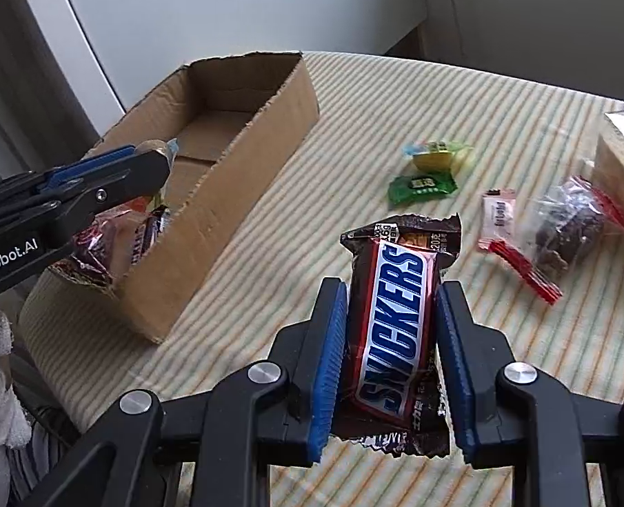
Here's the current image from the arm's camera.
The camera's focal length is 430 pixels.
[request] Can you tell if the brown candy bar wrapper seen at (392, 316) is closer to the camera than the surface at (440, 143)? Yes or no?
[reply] yes
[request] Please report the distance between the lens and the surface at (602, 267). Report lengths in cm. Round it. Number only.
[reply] 21
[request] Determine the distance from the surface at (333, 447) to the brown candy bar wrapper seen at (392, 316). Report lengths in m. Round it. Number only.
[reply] 0.12
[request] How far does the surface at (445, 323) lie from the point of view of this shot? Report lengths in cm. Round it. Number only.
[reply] 10
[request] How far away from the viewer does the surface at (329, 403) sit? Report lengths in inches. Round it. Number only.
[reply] 3
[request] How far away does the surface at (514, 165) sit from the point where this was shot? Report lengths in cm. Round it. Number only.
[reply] 27
